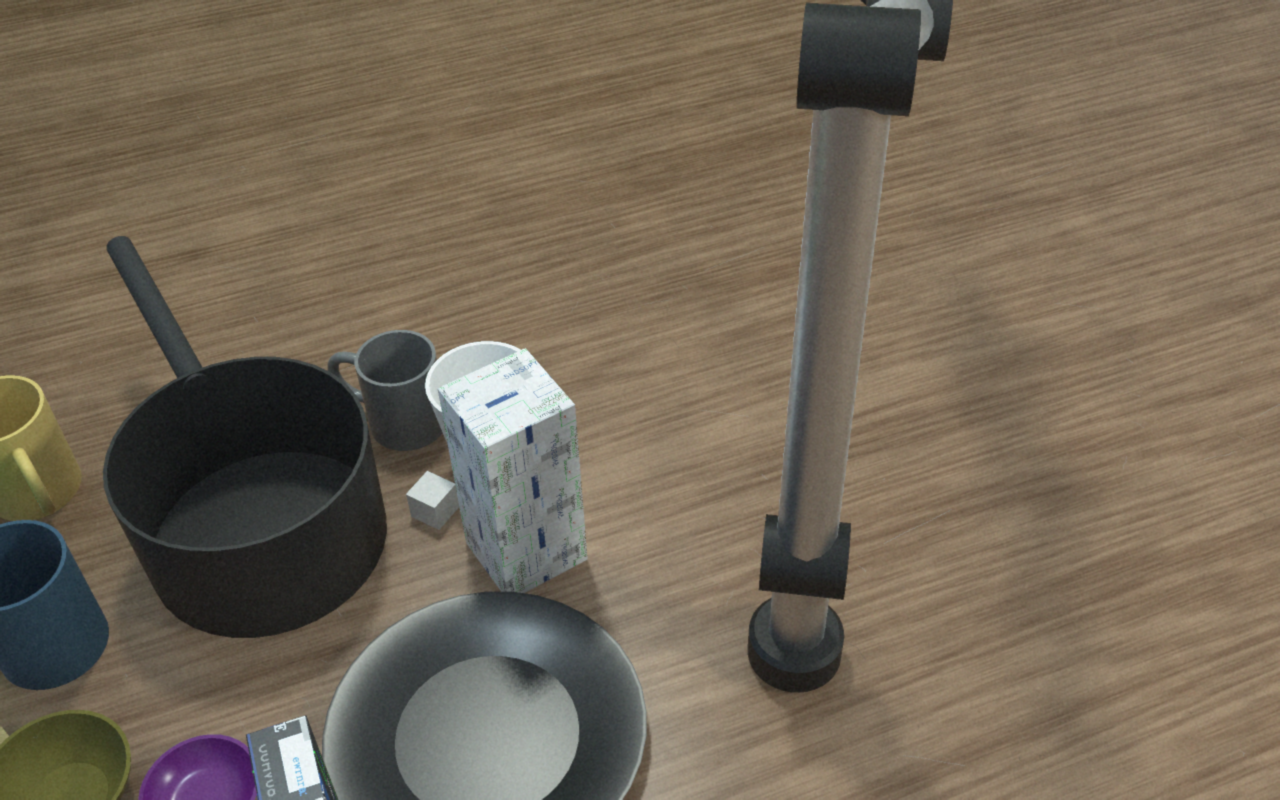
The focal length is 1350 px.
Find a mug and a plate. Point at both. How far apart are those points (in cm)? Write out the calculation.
Mug: pixel (395, 404), depth ≈ 114.0 cm
Plate: pixel (487, 706), depth ≈ 99.9 cm
Gap in the image plane ≈ 24.2 cm
Depth gap = 114.0 − 99.9 = 14.1 cm
Distance = √(gap in the image plane² + depth gap²) = √(24.2² + 14.1²) = 28.0 cm
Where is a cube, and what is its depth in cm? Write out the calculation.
Position in the image: (432, 500)
Edge pixels: (422, 521), (443, 478)
Size in pixels = √((443 − 422)² + (521 − 478)²) = 48 px
Actual size ≈ 4.0 cm
Depth = focal length × actual size / size in pixels = 1350 × 4.0 / 48 = 112.5 cm
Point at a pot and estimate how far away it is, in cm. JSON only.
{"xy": [243, 483], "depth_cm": 115.5}
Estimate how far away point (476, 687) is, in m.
1.010
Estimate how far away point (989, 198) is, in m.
1.412
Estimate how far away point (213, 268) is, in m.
1.360
